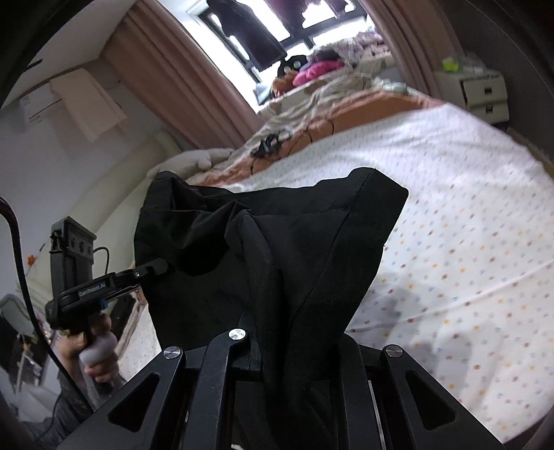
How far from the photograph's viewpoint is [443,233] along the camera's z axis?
0.265m

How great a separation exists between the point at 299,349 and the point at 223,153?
1595mm

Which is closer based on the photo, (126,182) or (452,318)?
(452,318)

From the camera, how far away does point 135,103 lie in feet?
4.666

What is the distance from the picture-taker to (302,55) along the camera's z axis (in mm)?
1551

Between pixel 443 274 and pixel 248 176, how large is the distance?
0.863 meters

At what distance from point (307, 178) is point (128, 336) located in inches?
36.47

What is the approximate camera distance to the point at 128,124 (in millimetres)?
1400

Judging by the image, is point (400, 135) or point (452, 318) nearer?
point (452, 318)

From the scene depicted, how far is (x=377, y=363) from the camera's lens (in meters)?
0.066

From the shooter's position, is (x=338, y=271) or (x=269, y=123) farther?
(x=269, y=123)

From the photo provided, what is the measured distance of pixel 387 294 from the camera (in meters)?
0.265

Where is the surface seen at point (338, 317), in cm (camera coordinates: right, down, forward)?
(2.3, 3.1, 7.8)

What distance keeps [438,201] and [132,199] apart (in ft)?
5.749

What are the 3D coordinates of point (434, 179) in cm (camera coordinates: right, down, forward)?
(32.0, -12.2, 34.7)

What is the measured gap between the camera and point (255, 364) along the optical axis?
6.8cm

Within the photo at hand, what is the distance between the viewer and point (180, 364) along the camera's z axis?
61 millimetres

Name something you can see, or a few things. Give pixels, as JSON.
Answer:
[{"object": "flowered sheet", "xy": [467, 207]}]
